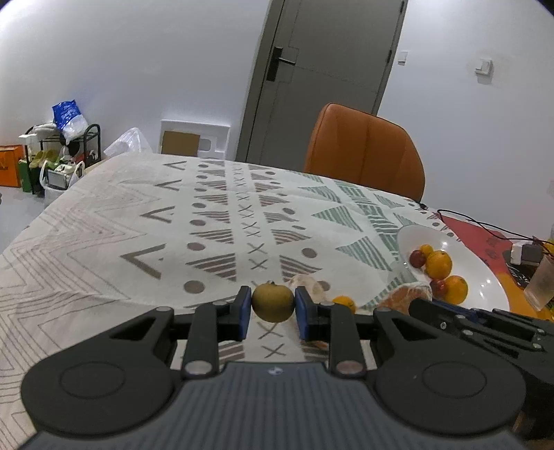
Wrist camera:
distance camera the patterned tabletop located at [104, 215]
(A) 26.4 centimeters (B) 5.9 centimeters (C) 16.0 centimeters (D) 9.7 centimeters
A
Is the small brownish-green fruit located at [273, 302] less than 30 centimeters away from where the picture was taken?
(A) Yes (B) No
A
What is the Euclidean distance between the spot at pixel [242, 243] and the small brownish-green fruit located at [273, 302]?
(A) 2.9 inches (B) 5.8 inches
B
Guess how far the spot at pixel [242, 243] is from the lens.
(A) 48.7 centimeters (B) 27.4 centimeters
B
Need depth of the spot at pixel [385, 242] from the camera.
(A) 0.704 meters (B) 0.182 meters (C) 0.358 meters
C
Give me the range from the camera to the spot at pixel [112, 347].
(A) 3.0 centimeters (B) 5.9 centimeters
B
